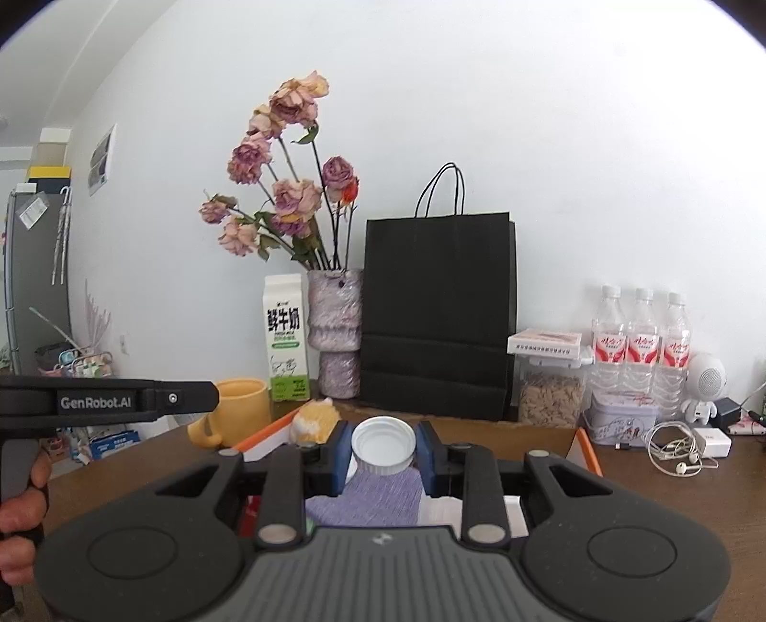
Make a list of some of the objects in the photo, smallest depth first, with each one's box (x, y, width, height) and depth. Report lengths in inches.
1. purple cloth: [305, 468, 118, 59]; 11.9 in
2. cardboard box: [236, 404, 366, 72]; 14.8 in
3. clear plastic bottle: [652, 293, 39, 128]; 17.5 in
4. yellow mug: [187, 378, 84, 70]; 17.8 in
5. clear plastic bottle: [622, 288, 38, 106]; 18.2 in
6. clear food jar: [519, 357, 70, 71]; 18.9 in
7. clear plastic bottle: [590, 285, 37, 105]; 19.2 in
8. black paper bag: [361, 163, 155, 257]; 21.7 in
9. marbled flower vase: [308, 270, 54, 129]; 24.5 in
10. milk carton: [263, 274, 47, 127]; 24.6 in

